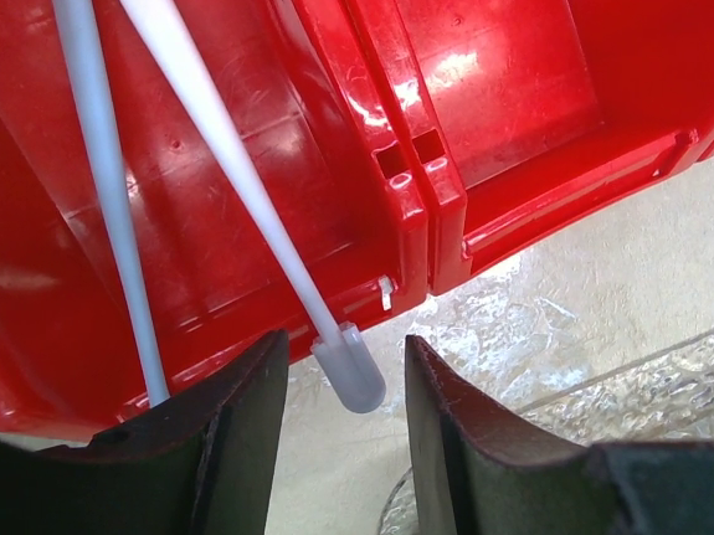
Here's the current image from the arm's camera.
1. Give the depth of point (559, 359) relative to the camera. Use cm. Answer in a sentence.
In camera coordinates, point (559, 359) has a depth of 23.3 cm.
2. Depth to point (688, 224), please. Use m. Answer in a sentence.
Point (688, 224) has a depth from the camera of 0.231 m.
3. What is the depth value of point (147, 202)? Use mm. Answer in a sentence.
In camera coordinates, point (147, 202) has a depth of 183 mm.
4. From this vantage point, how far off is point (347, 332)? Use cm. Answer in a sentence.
Relative to the camera, point (347, 332) sits at a depth of 15.3 cm.
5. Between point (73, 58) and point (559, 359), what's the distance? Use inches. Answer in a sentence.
From point (73, 58) to point (559, 359) it is 9.1 in.
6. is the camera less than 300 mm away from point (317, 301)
Yep
